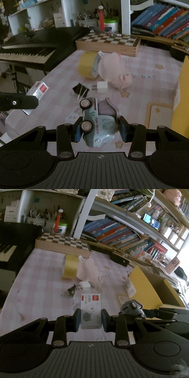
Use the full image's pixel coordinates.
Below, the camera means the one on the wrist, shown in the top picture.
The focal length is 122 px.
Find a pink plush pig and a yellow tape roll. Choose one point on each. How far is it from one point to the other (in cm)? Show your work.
Pink plush pig: at (114, 72), depth ≈ 31.7 cm
Yellow tape roll: at (87, 66), depth ≈ 33.3 cm
Difference across the image ≈ 7.6 cm
Depth difference = 33.3 - 31.7 = 1.6 cm
Distance = √(difference across the image² + depth difference²) = √(7.6² + 1.6²) = 7.8 cm
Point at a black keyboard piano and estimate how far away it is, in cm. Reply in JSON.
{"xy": [36, 49], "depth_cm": 60.6}
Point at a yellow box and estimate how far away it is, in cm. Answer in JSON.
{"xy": [186, 98], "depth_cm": 19.1}
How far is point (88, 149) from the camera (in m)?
0.22
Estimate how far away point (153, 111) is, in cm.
27.7
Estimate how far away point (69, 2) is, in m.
0.66
